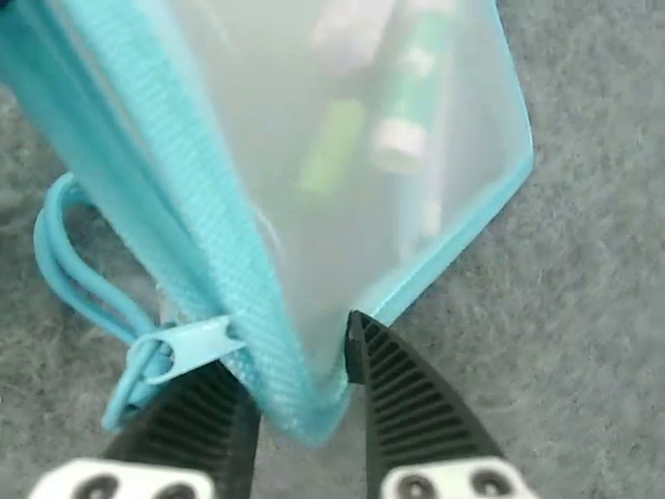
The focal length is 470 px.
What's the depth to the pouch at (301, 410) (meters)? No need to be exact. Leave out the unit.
0.12
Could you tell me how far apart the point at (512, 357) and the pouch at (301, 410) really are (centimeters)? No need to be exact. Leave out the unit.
15
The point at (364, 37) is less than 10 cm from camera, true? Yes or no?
No
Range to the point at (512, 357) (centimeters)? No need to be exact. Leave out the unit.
24
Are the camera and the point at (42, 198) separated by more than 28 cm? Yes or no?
No
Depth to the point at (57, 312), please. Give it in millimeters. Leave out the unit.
182
